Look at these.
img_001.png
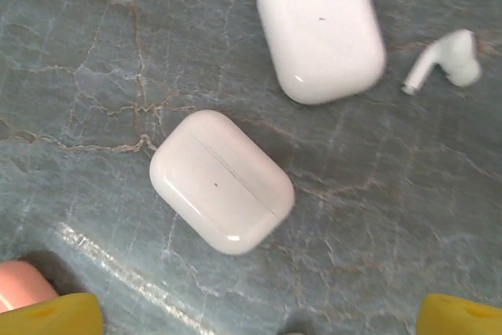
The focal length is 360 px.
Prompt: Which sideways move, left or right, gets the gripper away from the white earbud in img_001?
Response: left

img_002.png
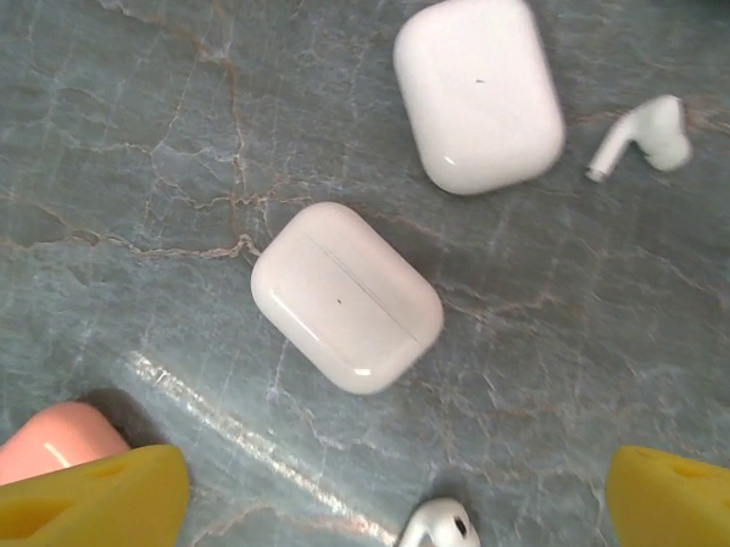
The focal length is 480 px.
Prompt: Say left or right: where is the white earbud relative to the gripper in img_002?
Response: right

